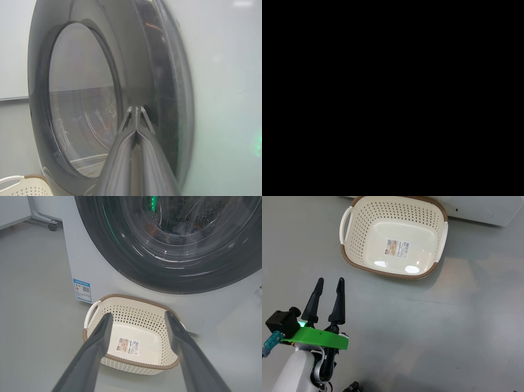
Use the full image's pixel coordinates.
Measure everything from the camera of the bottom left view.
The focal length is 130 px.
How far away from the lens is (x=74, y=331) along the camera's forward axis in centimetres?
48.8

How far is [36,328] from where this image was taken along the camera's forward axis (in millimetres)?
475

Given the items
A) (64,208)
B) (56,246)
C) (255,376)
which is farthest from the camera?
(56,246)

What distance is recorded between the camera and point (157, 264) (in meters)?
0.356

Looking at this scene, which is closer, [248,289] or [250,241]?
[250,241]

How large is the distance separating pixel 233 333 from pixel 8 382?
84.5 cm

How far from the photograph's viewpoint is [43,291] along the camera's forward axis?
59.3cm

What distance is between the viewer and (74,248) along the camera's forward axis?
402 millimetres

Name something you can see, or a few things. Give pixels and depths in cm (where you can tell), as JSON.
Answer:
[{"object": "washing machine", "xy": [92, 264], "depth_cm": 42.2}, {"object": "perforated drum", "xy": [206, 215]}]

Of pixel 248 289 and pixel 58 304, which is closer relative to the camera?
pixel 248 289

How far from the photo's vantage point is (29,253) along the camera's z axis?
2.455 ft

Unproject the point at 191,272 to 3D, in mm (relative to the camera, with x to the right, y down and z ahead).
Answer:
(155, -54, 337)

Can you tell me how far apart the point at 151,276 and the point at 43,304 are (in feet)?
1.489

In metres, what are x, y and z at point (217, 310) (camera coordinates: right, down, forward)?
(0.278, 0.054, 0.422)

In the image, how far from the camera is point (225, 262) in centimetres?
29.8

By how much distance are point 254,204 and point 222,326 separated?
0.545m

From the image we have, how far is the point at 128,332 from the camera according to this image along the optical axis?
1.675ft

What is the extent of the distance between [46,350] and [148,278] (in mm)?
383
